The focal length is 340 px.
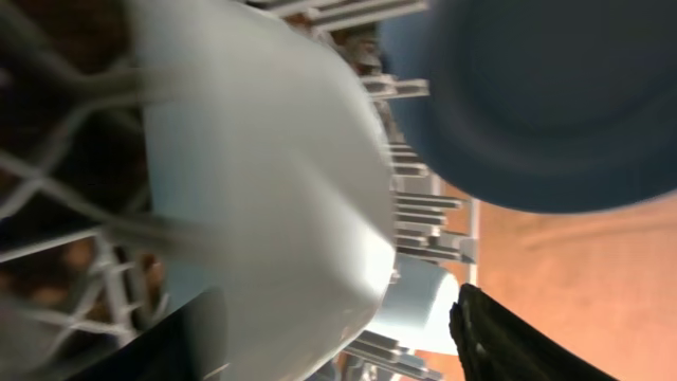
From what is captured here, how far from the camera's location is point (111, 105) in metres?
0.139

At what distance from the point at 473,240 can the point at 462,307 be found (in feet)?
1.027

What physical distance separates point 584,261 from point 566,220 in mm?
59

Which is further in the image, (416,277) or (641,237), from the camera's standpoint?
(641,237)

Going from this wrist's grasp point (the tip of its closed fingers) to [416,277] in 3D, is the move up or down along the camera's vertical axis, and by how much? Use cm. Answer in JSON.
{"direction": "down", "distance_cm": 3.1}

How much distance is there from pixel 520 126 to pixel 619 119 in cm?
5.1

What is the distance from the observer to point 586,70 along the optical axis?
20.5cm

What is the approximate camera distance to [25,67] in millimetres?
119

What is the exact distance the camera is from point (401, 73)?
0.774 ft

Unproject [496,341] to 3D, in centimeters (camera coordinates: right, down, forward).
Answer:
(3.4, 3.2, 7.1)

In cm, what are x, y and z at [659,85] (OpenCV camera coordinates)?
(17.8, -5.7, 18.7)

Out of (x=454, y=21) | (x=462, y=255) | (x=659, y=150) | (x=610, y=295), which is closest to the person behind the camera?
(x=659, y=150)

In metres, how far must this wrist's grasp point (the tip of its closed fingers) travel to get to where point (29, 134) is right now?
0.122

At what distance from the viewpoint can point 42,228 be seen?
0.120 metres

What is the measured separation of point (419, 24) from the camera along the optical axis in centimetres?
23.0

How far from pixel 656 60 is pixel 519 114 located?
0.070m

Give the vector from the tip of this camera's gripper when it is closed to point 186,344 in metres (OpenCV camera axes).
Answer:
(-0.030, -0.004, -0.026)

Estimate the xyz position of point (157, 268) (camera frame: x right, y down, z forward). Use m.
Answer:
(-0.084, 0.037, 0.160)

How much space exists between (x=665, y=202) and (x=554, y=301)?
7.07 inches

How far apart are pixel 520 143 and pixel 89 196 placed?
241 mm

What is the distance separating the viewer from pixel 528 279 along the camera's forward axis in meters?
0.482

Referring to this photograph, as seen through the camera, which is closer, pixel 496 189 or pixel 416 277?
pixel 496 189

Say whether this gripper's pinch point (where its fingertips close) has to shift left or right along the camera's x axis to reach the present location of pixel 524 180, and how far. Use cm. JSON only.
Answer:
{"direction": "right", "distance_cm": 11.9}

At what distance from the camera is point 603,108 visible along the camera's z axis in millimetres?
202

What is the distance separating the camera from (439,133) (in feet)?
0.787

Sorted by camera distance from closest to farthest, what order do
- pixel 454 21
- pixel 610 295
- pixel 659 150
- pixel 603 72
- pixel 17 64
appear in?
pixel 17 64 → pixel 659 150 → pixel 603 72 → pixel 454 21 → pixel 610 295

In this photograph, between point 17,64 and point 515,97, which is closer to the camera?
point 17,64
